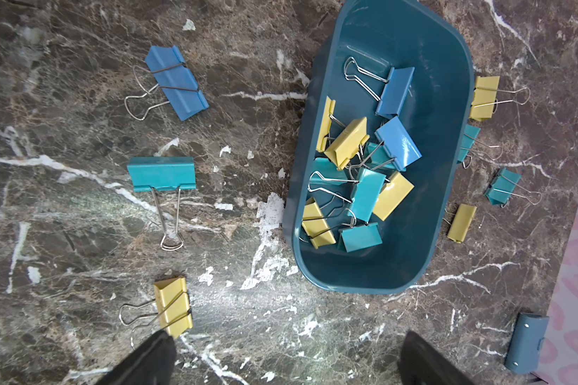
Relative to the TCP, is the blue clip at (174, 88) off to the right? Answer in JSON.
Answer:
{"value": false}
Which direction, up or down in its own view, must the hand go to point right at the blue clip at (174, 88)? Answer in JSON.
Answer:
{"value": "up"}
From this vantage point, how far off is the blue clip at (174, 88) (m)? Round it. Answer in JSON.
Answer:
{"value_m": 0.19}
